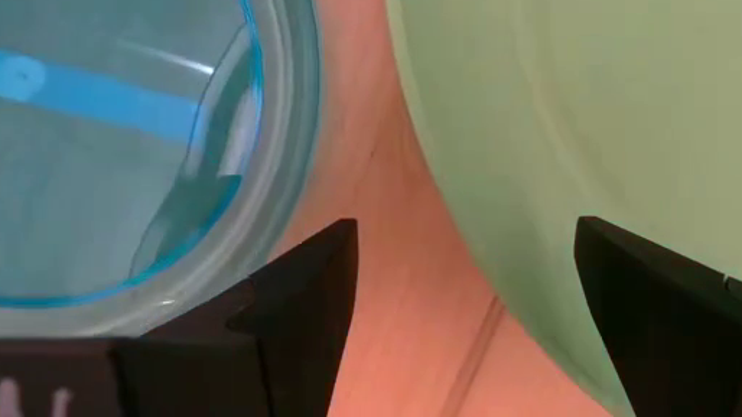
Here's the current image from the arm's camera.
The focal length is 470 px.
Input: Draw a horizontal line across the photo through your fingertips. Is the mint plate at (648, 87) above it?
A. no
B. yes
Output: B
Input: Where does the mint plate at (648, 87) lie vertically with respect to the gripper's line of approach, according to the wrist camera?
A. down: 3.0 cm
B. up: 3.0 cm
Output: B
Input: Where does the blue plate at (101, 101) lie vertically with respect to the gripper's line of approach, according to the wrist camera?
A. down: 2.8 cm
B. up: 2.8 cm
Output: B
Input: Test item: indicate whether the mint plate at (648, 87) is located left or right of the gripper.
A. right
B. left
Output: A
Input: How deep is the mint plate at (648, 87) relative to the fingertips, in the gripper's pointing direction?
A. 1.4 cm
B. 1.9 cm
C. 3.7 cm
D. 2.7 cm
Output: C
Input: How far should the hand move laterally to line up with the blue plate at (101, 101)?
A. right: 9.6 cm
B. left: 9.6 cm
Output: B
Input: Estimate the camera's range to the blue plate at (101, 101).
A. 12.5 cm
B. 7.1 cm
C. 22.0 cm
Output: A
